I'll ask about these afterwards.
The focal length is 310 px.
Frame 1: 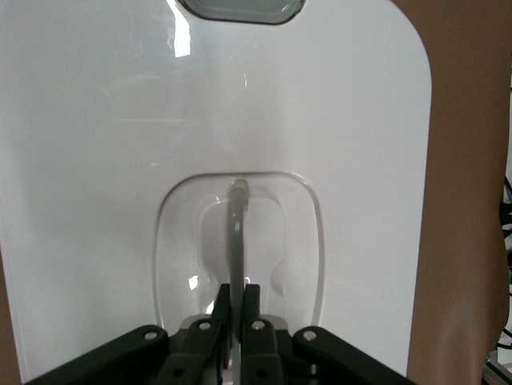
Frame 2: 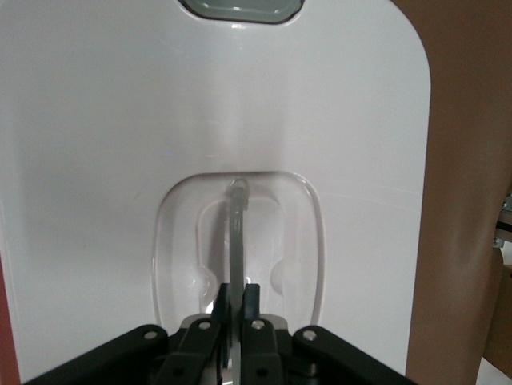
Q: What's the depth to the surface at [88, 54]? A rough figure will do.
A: 135 millimeters
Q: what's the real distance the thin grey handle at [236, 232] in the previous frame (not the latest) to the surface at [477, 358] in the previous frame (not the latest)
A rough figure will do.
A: 590 millimeters
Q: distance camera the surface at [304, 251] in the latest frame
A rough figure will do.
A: 183 millimeters
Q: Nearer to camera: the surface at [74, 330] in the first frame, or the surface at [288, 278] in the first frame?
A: the surface at [288, 278] in the first frame
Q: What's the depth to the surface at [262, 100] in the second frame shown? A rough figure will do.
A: 156 millimeters
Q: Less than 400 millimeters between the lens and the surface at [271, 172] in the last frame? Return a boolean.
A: true
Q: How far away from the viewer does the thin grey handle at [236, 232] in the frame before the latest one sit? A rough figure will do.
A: 157 millimeters
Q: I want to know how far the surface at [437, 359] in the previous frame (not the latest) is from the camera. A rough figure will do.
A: 518 millimeters
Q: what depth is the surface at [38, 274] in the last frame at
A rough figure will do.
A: 146 millimeters
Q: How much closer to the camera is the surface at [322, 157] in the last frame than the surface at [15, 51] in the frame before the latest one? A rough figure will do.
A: 63 millimeters
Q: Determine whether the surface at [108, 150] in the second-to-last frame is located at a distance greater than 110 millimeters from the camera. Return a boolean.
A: true
